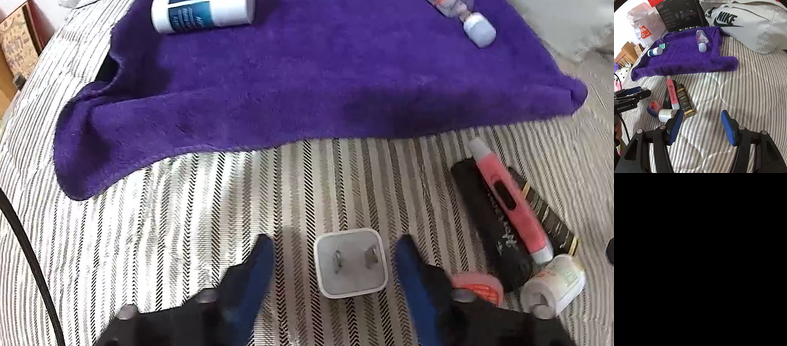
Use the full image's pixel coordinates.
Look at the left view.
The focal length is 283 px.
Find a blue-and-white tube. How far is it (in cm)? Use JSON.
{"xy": [202, 5], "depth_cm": 15.7}
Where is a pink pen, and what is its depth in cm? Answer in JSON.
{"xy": [512, 201], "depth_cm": 12.9}
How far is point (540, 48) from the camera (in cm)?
17.5
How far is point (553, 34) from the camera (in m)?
0.228
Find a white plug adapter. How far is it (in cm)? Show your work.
Pixel: (352, 267)
Edges: (315, 268), (386, 257)
Apparent span = √((386 - 315)² + (268 - 257)²) = 72 px
Actual span ≈ 3.3 cm
Depth = focal length · actual span / apparent span = 283 · 3.3 / 72 = 13.0 cm
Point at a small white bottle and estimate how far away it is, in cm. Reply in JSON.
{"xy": [553, 285], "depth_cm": 10.1}
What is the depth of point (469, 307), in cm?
7.0
